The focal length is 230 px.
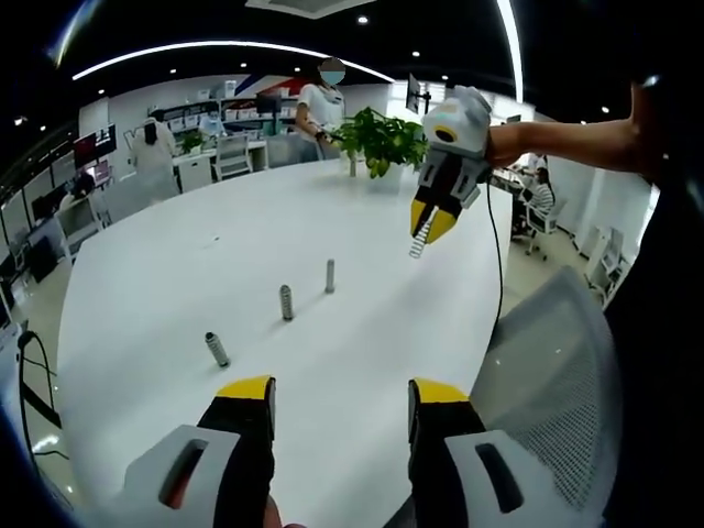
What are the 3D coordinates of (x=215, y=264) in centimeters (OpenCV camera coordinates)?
(-26.3, -1.9, 41.0)

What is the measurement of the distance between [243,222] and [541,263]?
3.263 meters

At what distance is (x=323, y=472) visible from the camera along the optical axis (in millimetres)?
161

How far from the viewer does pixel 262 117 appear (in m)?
4.438

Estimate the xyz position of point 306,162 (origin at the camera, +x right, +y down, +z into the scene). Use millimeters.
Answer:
(-304, -832, 1572)

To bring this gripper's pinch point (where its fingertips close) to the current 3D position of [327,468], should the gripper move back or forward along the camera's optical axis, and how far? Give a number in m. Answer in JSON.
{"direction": "forward", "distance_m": 0.049}

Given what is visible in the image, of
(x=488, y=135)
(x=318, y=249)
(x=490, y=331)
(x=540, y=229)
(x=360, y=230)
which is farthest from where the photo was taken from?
(x=540, y=229)

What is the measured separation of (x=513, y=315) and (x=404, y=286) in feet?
0.663

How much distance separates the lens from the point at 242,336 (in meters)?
0.286

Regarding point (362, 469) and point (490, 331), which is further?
point (490, 331)

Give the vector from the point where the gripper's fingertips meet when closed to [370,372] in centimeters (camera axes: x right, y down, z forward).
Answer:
(2.4, 5.9, 14.5)

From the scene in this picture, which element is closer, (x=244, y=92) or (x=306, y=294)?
(x=306, y=294)

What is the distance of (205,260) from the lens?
1.381ft

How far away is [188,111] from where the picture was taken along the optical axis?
3.251 meters

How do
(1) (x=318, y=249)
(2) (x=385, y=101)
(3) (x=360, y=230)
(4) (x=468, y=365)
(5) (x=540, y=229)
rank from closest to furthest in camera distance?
(4) (x=468, y=365) → (1) (x=318, y=249) → (3) (x=360, y=230) → (5) (x=540, y=229) → (2) (x=385, y=101)

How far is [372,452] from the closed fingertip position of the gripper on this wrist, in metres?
0.137

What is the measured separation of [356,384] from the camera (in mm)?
247

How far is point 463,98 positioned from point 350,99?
22.772 ft

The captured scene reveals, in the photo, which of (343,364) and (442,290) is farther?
(442,290)

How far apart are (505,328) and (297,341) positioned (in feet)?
1.085

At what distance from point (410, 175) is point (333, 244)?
3.173 ft

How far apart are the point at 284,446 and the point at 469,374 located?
0.240m

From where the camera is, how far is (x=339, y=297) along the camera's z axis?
365 mm

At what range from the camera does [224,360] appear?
9.38 inches

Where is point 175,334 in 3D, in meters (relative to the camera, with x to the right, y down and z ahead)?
(-0.252, 0.089, 0.266)

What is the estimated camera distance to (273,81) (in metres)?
4.211

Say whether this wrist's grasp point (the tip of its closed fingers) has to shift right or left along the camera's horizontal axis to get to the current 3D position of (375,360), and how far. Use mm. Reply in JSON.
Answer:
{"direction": "right", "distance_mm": 32}
